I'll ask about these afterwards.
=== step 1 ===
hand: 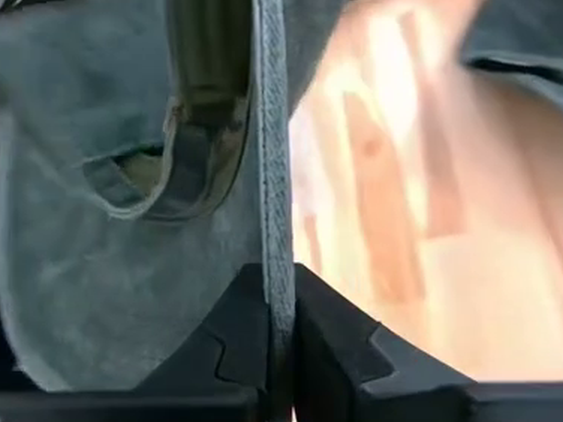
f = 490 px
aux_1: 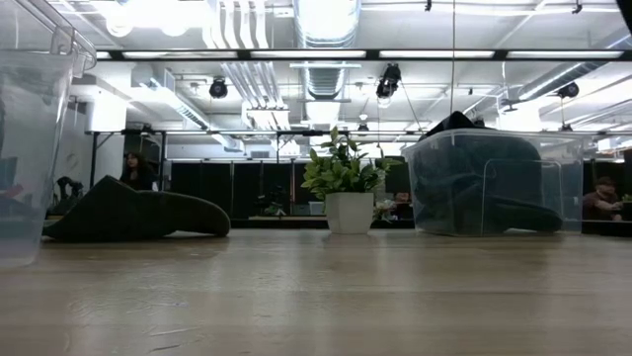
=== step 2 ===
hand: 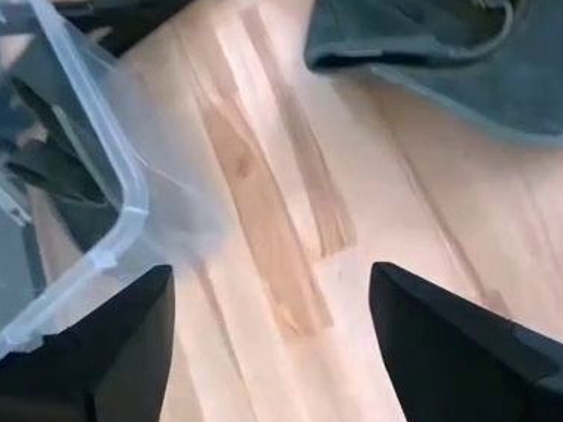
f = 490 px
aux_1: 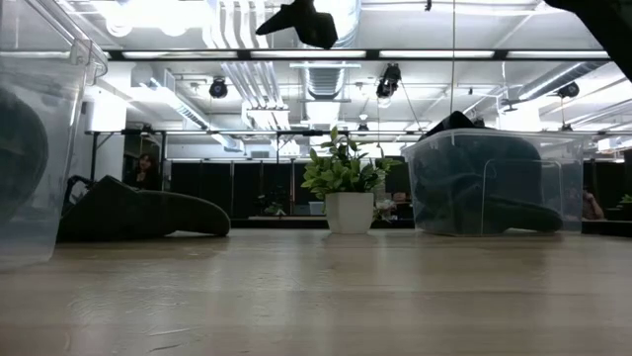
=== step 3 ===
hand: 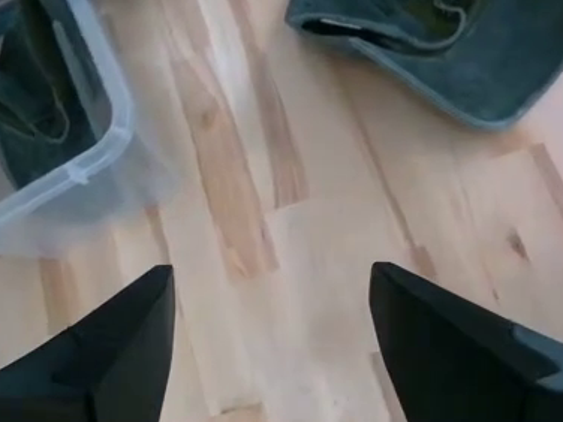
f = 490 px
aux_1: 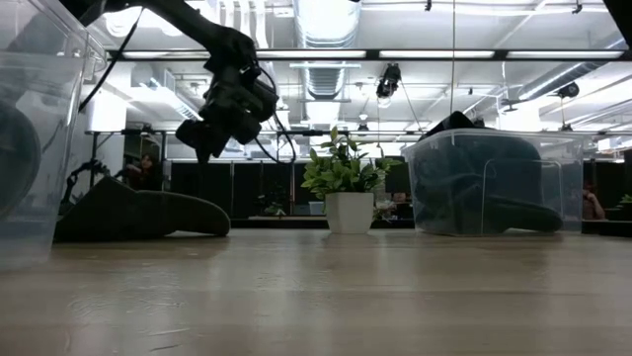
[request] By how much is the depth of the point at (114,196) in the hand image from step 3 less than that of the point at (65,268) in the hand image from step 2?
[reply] 67 mm
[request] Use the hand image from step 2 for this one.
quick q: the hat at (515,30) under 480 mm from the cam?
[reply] yes
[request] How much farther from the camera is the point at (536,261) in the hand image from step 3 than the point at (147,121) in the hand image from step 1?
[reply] 184 mm
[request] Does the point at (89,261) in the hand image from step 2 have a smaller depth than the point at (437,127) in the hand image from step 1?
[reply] yes
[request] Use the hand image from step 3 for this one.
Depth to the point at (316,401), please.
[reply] 370 mm
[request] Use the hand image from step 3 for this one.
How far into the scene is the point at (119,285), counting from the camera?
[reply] 415 mm
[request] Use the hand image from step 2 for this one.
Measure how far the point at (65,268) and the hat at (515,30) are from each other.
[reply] 443 mm
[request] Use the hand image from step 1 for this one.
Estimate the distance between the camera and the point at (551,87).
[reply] 368 mm
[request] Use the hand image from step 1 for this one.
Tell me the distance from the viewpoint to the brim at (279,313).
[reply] 86 mm
